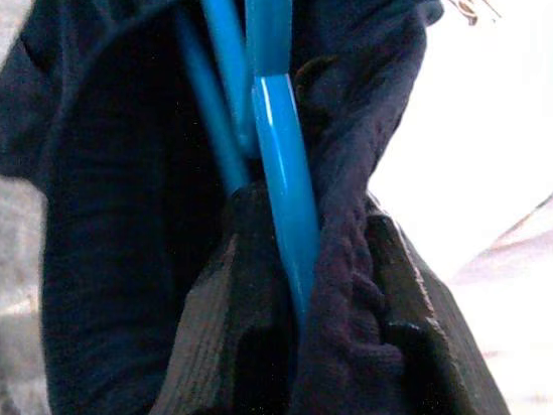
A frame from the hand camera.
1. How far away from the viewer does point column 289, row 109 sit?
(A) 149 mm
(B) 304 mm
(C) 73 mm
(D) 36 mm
(C) 73 mm
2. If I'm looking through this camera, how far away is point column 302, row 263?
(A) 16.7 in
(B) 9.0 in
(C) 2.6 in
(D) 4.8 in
(C) 2.6 in
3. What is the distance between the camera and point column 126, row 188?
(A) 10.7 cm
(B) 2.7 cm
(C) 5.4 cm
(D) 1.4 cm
(A) 10.7 cm
